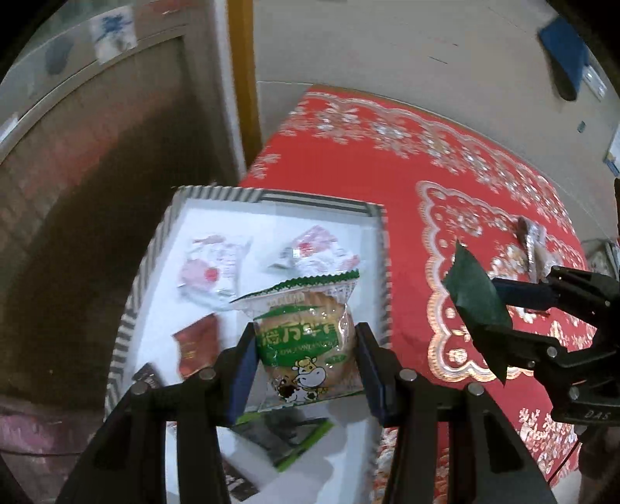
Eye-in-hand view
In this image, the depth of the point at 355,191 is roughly 11 in.
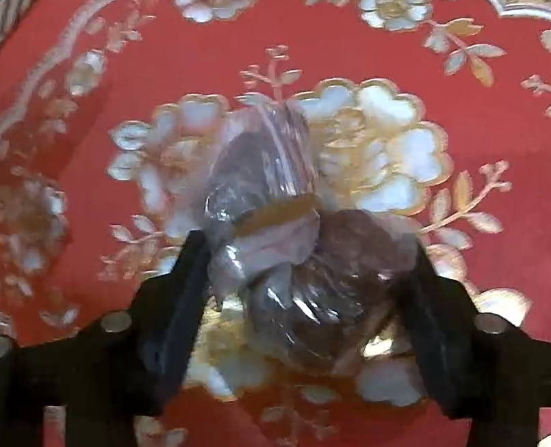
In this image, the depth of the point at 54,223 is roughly 7 in.
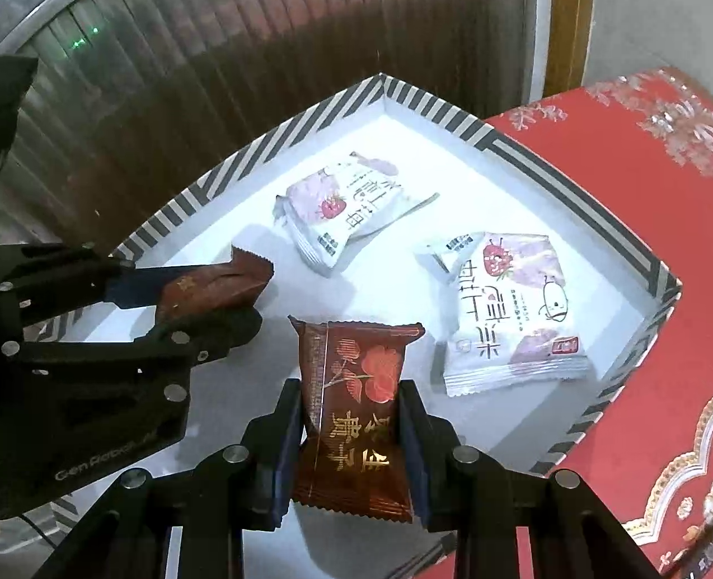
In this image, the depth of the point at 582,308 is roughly 6 in.
